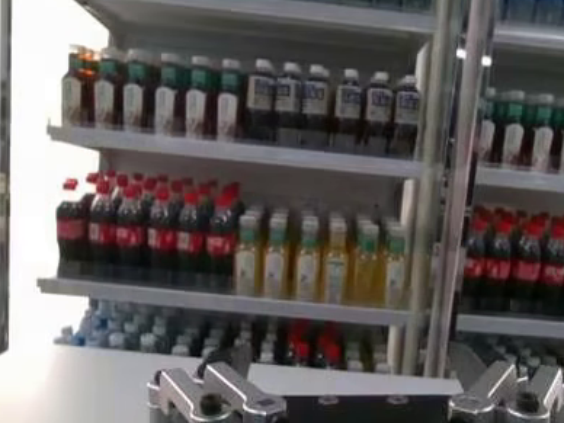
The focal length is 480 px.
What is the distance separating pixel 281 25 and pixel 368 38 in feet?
0.767

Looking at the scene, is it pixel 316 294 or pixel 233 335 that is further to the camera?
pixel 233 335

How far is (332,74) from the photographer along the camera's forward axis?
57.40 inches

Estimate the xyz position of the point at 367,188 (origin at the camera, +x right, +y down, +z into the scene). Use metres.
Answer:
(0.267, -0.071, 1.485)

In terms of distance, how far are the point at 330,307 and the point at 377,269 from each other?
14.6 centimetres

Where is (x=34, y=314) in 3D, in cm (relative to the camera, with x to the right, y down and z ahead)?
(-86.8, 36.5, 174.5)

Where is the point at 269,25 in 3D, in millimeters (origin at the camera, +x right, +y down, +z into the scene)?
(-29, -480, 1274)

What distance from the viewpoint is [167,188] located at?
1.231m

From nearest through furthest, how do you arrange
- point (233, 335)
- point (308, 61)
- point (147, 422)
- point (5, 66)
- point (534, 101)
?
point (147, 422)
point (5, 66)
point (534, 101)
point (233, 335)
point (308, 61)

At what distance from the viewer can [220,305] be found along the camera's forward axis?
1146 mm

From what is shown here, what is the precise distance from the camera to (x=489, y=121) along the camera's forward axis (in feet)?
3.721

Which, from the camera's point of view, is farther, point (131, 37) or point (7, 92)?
point (131, 37)

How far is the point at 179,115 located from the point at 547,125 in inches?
35.59

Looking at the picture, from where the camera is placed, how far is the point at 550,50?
46.13 inches

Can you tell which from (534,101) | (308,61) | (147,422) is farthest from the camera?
(308,61)

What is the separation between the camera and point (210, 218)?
1174 millimetres

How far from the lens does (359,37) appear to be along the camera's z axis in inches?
50.36

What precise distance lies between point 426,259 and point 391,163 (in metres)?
0.239

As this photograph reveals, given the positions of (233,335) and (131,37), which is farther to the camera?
(131,37)

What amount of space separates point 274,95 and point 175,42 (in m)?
0.490

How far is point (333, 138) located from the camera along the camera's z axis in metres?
1.168

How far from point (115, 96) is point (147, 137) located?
133 millimetres

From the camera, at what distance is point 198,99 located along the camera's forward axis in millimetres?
1159
